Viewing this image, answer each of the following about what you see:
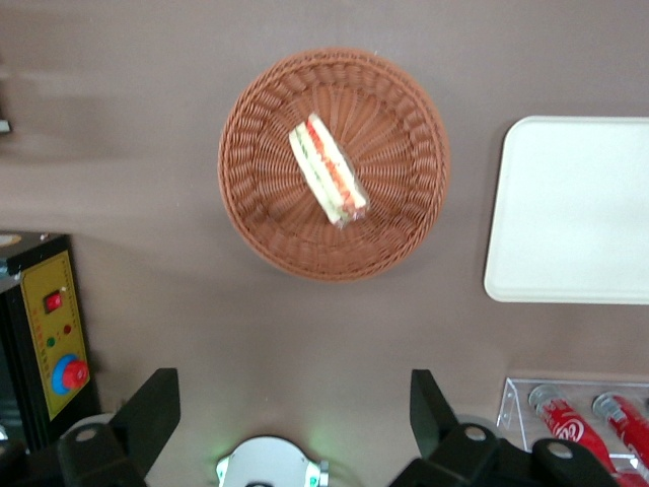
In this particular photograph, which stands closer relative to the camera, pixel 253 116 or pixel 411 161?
pixel 253 116

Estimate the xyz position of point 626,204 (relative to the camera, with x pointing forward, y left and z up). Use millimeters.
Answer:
(550, -420, 62)

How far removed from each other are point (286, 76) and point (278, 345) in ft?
1.322

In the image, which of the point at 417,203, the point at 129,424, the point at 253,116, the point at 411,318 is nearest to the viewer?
the point at 129,424

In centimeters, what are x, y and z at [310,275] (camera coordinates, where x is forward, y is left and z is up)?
(54.2, 2.3, -3.7)

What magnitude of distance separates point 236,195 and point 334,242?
152 mm

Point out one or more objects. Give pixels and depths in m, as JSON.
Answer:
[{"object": "yellow panel", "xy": [51, 336], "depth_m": 0.554}, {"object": "basket", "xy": [255, 203], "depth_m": 0.546}, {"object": "sandwich", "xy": [327, 168], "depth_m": 0.456}, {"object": "tray", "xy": [568, 203], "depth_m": 0.552}]

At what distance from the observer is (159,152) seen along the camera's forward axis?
1.806 ft

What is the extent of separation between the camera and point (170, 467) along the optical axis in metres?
0.728

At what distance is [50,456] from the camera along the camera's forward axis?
10.2cm

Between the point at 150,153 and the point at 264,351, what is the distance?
0.348m

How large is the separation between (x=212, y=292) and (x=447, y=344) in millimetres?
383

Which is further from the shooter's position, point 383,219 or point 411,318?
point 411,318

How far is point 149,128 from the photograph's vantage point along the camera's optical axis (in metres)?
0.541

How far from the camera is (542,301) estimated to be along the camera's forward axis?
59.6 centimetres

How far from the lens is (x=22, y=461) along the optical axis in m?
0.100

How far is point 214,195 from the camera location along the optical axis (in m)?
0.567

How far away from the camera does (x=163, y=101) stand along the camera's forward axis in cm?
53.0
